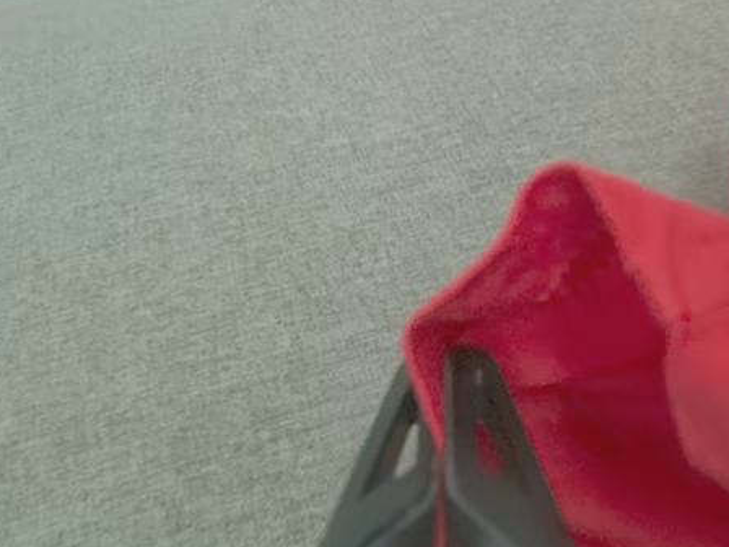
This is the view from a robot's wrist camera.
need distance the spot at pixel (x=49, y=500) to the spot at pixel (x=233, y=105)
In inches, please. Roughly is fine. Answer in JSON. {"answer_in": 5}
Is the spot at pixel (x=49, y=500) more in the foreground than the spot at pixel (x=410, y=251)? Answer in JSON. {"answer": true}
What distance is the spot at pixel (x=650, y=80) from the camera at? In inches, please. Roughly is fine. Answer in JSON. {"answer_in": 8}
